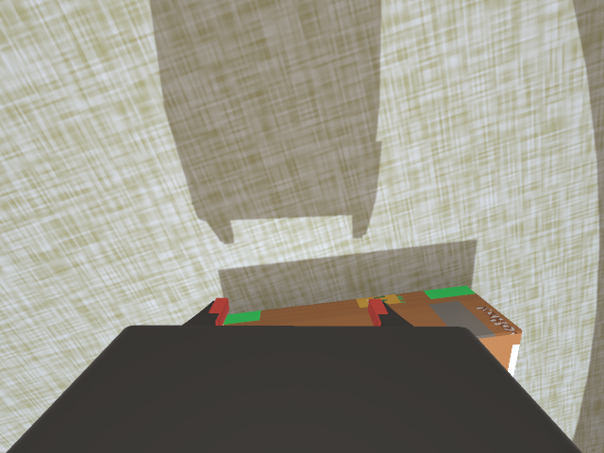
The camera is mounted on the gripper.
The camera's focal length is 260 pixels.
### Is it an upward or downward move in the gripper's image to point at point (461, 104)?
Up.

### Gripper pointing at point (273, 163) with under 25mm of offset from its axis? Answer yes or no.
No.

### How should I move, left or right, to get my gripper in line with point (461, 104)?
Right.

### What side-to-side motion aligns the claw with point (361, 112) (millimeters)?
30mm to the right.

### If the end effector travels 20mm straight along where it's pointed, does it stop short of point (361, 112)? Answer yes or no.
Yes.

### vertical offset of point (361, 112) from the tool axis in the gripper frame (millimeters)?
84mm up.

### What depth would a depth sensor at the camera report for point (461, 104) (millimeters)?
125mm.

